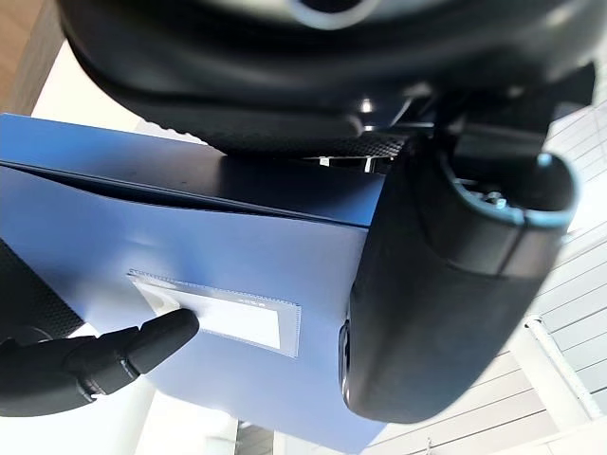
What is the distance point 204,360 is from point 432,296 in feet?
0.634

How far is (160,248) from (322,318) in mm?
75

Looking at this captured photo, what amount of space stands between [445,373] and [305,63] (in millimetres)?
68

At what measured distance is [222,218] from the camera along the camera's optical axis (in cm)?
9.1

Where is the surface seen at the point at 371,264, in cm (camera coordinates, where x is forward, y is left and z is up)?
(6.5, -1.3, -0.6)

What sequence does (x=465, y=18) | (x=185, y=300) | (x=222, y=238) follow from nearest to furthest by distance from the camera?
(x=465, y=18), (x=222, y=238), (x=185, y=300)

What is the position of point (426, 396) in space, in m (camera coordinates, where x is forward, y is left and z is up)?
(0.070, -0.027, -0.039)

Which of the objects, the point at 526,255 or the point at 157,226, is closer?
the point at 526,255

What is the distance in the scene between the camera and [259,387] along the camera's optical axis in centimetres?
20.4

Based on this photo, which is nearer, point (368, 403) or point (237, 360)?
point (368, 403)

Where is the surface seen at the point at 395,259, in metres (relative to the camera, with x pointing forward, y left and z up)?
(0.056, -0.016, -0.004)

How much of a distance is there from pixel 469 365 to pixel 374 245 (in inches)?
1.27

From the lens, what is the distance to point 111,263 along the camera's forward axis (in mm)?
142

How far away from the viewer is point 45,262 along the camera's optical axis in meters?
0.162

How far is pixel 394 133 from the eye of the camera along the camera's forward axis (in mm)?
60

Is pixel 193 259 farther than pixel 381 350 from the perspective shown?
Yes

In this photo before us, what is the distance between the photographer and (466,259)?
0.046 m

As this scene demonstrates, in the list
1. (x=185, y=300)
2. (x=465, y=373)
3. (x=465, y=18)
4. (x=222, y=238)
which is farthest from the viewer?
(x=185, y=300)

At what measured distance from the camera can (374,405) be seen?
0.261ft

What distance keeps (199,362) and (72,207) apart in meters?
0.134

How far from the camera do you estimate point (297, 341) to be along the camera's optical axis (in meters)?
0.144

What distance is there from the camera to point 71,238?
137mm

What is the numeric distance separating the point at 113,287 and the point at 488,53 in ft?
0.627
